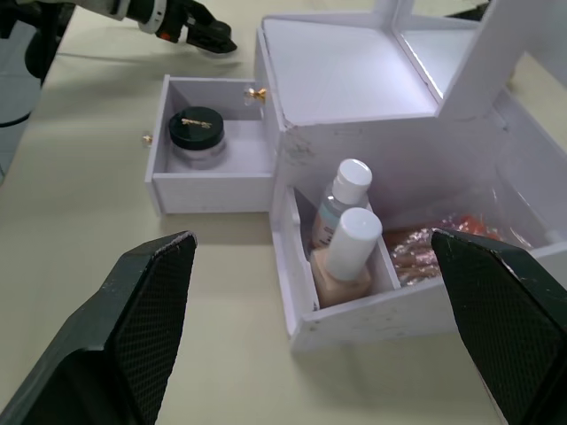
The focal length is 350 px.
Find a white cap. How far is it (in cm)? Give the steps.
Pixel: (359, 229)
Edges: (334, 235), (369, 253)
Span in pixels = sqrt((369 - 334)^2 + (253 - 235)^2) = 39 px
Physical span ≈ 2.2 cm
Distance = focal length * physical span / span in pixels = 350 * 2.2 / 39 = 19.7 cm
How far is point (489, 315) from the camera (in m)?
0.076
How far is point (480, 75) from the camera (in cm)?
22.5
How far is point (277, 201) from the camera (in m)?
0.295
